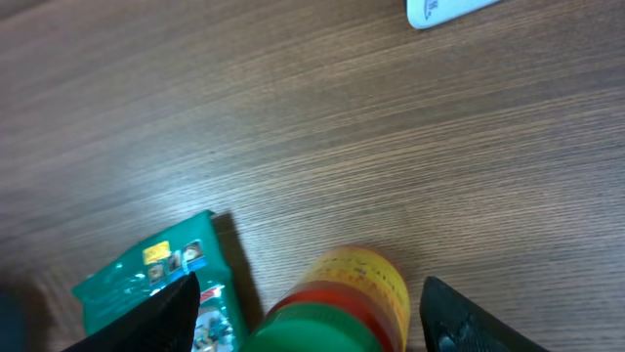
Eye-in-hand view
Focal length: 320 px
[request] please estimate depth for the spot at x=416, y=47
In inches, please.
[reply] approx. 9.3 in
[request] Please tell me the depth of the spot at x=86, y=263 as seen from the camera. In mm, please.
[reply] approx. 272 mm
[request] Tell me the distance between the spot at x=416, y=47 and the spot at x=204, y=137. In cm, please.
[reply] approx. 18.2 cm
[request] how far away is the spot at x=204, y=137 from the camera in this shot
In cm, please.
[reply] approx. 26.6 cm
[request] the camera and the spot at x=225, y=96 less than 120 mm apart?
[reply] no
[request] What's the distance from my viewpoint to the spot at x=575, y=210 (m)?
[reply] approx. 0.194 m
